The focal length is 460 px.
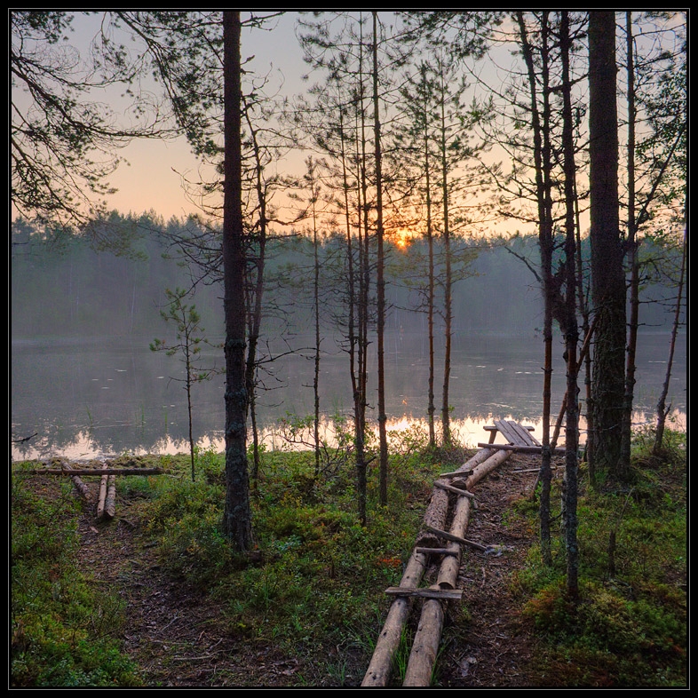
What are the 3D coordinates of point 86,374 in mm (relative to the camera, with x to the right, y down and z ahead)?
(-18395, 1774, 32500)

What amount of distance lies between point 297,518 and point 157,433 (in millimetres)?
11973

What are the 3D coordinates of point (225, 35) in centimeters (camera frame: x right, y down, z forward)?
(-182, -462, 682)

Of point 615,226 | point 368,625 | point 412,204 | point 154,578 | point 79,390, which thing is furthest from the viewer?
point 79,390

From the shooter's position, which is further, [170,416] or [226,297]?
[170,416]

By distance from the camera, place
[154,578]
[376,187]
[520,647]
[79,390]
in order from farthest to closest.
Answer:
1. [79,390]
2. [376,187]
3. [154,578]
4. [520,647]

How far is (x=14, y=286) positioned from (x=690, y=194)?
247 feet

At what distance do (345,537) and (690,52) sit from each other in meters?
7.36

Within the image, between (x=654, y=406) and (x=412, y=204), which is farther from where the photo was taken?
(x=654, y=406)

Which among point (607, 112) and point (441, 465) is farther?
point (441, 465)

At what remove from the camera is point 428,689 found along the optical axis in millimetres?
3730

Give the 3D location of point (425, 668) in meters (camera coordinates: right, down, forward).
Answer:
(0.68, 2.81, 4.08)

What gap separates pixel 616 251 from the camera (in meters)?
7.84

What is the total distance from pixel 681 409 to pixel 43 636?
75.4 ft

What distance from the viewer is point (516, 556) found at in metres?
6.40

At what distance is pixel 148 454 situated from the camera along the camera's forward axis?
1523 centimetres

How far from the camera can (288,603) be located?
5602mm

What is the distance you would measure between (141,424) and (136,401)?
547cm

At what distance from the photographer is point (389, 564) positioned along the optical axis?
21.2 feet

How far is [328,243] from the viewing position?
534 inches

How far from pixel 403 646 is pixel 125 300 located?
7258 centimetres

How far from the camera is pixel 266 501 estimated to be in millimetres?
8875

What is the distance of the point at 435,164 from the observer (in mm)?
14156
